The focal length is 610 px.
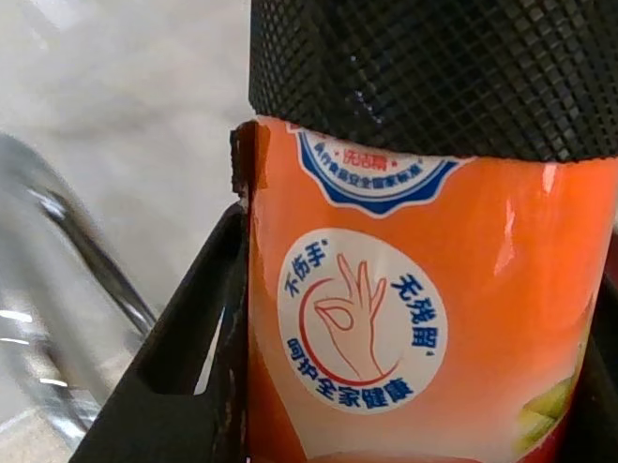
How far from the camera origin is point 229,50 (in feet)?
1.46

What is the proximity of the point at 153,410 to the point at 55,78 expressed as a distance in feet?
1.24

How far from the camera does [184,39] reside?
43.0 centimetres

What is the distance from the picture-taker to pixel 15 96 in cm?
40.6

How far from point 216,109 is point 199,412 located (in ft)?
1.30

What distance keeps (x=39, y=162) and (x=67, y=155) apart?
1.8 centimetres

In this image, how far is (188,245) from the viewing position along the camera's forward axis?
49.4 centimetres

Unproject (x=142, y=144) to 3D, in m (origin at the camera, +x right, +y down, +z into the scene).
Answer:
(-0.120, -0.063, 0.449)

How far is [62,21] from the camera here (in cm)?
39.8

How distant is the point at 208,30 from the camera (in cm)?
43.4

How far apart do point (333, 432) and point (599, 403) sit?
39mm

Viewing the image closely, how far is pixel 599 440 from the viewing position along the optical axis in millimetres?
84

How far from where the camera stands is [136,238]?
18.69 inches

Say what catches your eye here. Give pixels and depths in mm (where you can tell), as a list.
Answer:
- orange detergent bottle (423, 301)
- tap (15, 317): 457 mm

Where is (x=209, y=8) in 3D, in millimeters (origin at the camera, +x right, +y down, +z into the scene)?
(-68, -154, 428)
